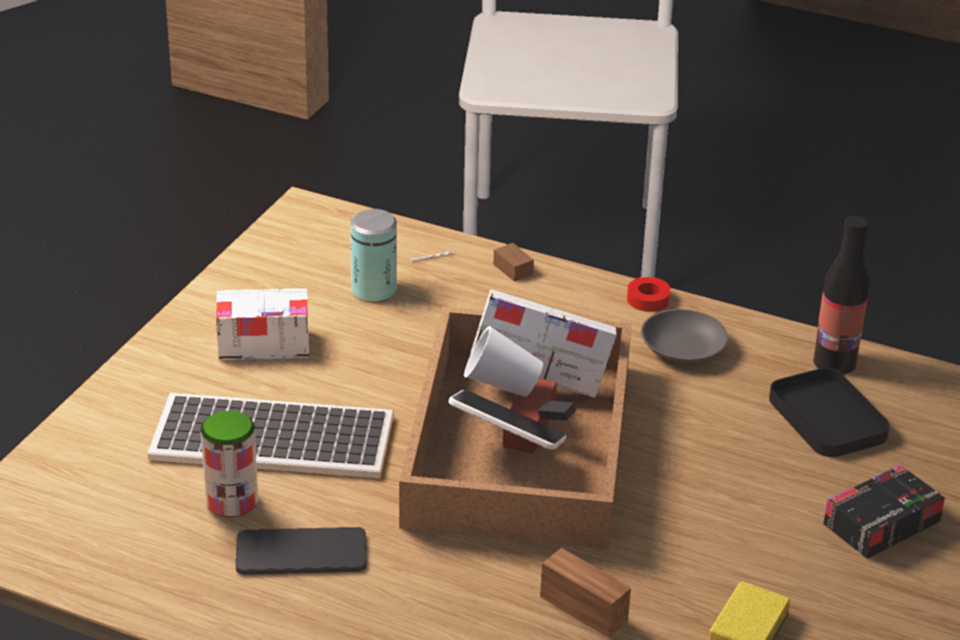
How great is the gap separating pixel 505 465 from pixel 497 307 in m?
0.215

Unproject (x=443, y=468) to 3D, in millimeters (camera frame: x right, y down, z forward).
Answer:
(-47, 191, 2556)

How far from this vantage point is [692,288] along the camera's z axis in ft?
14.054

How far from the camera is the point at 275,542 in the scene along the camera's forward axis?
2423mm

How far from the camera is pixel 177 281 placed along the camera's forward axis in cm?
425.8

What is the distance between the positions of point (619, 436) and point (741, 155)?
236.2 centimetres

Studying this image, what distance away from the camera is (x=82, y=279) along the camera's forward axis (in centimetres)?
425.5

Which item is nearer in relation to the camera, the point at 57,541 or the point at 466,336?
the point at 57,541

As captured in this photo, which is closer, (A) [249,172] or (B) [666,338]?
(B) [666,338]

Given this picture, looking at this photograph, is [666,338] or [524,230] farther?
[524,230]

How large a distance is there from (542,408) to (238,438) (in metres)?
0.410

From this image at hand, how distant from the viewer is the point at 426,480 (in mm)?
2423

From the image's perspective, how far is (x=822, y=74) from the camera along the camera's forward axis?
16.760ft

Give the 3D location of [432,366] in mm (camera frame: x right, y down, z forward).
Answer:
(-62, 61, 2616)

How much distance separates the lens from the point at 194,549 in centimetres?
242.2

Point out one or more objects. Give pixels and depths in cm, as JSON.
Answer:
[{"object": "phone", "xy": [301, 550], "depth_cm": 241.3}]

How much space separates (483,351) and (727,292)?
1796mm

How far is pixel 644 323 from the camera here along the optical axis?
2.796m
